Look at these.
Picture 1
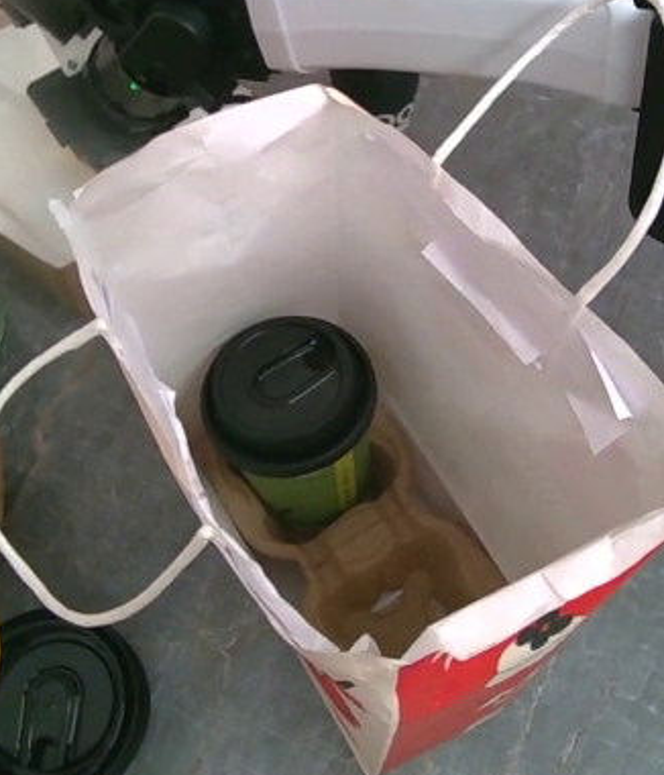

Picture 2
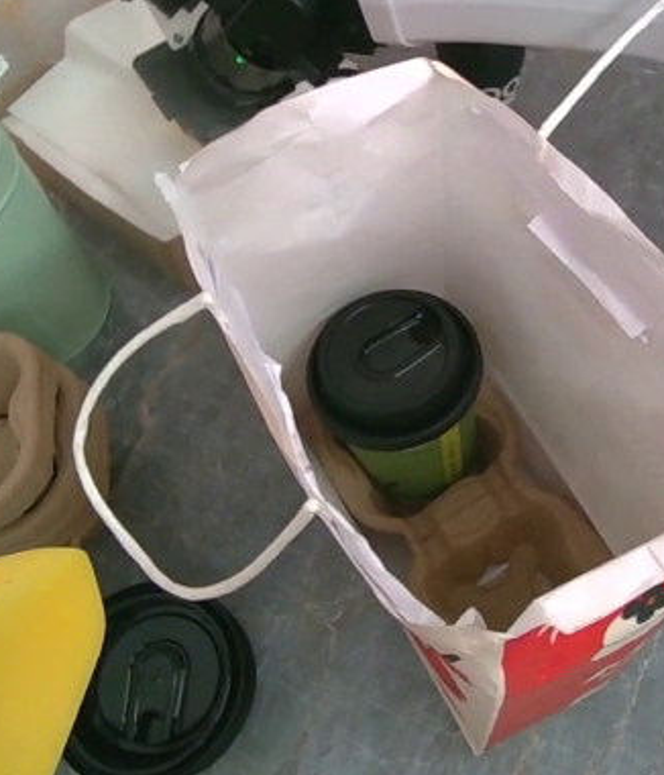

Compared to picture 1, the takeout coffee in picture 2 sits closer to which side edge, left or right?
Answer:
right
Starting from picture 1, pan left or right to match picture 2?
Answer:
left
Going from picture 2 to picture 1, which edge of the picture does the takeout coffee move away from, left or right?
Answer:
right
